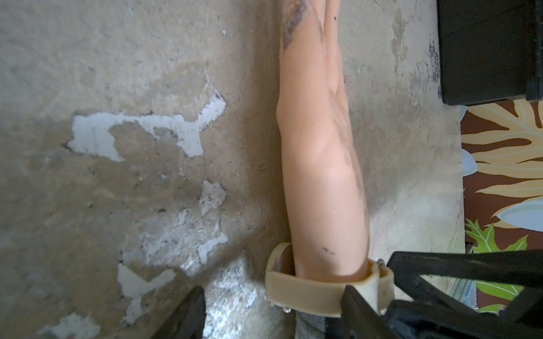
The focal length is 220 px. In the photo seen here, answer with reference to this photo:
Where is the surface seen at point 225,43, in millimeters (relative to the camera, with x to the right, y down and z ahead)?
(-23, -60, 114)

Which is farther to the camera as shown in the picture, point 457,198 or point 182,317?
point 457,198

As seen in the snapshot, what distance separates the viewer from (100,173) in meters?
0.081

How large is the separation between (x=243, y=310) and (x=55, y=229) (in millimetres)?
89

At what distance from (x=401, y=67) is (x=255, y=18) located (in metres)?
0.209

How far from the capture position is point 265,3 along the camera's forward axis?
13.0 centimetres

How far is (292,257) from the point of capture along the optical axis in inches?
4.90

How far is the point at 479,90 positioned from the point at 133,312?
45.7cm

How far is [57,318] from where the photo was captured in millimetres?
73

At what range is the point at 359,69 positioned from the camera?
0.196 m

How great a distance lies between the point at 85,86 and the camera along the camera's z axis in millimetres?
79

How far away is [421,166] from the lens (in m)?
0.294

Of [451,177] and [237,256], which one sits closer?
[237,256]

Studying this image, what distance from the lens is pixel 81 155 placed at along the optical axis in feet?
0.256

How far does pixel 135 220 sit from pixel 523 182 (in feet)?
2.201

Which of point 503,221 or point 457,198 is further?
point 503,221

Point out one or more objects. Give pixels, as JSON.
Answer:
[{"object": "watch", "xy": [303, 296]}]

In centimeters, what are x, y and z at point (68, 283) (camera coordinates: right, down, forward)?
(-6.9, 3.7, 7.5)
